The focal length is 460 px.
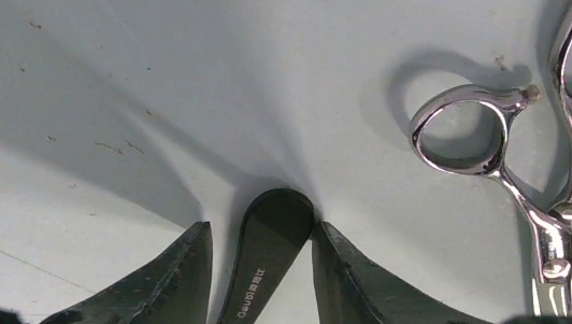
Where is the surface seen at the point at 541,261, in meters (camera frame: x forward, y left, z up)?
(0.147, -0.080, -0.031)

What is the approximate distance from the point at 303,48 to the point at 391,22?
0.069 feet

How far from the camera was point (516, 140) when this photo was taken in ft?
0.417

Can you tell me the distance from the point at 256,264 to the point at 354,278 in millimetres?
64

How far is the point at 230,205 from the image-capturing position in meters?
0.143

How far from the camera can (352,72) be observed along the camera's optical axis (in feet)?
0.383

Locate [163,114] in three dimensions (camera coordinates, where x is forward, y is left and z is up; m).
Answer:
(0.125, 0.033, 0.013)

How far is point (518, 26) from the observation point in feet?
0.359

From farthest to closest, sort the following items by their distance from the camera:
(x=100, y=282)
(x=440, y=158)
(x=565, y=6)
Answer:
(x=100, y=282), (x=440, y=158), (x=565, y=6)

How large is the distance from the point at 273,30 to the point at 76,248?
103 mm

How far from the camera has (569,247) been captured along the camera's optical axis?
14.2 cm

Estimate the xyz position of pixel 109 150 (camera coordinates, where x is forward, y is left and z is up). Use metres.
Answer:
(0.132, 0.051, 0.003)

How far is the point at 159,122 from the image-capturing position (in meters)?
0.126

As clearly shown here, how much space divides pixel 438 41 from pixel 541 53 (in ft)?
0.082

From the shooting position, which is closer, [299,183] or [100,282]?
[299,183]

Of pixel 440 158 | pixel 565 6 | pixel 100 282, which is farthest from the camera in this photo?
pixel 100 282

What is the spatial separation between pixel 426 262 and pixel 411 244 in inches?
0.42

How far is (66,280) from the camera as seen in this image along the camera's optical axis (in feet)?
0.548

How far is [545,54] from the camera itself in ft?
0.371

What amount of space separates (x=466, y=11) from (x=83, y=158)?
0.109 metres

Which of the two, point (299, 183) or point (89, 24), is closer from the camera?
point (89, 24)

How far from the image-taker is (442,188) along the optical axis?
13.8cm

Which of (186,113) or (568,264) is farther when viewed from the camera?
(568,264)
